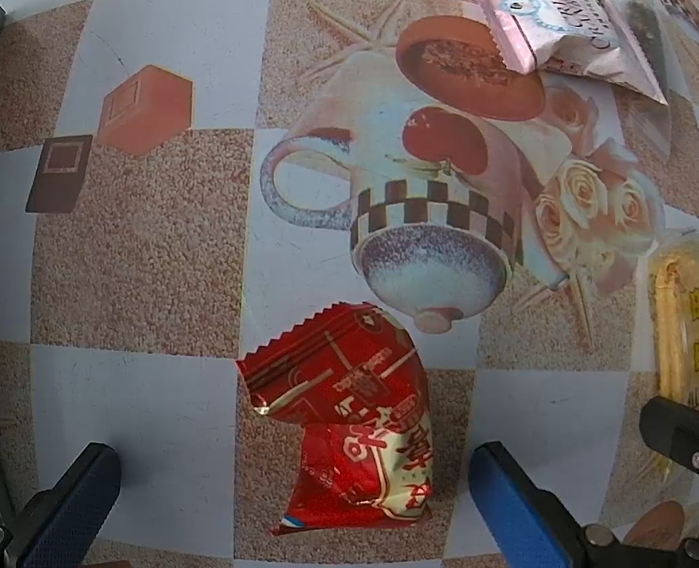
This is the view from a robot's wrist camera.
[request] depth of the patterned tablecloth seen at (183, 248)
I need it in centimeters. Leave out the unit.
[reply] 10.6
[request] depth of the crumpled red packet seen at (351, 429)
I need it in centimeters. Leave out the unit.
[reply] 8.5
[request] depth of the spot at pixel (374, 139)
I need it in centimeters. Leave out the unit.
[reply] 11.5
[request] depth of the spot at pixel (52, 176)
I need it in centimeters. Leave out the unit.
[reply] 10.2
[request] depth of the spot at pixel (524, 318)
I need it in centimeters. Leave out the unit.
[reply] 11.7
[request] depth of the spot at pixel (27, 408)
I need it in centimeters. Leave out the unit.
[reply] 9.6
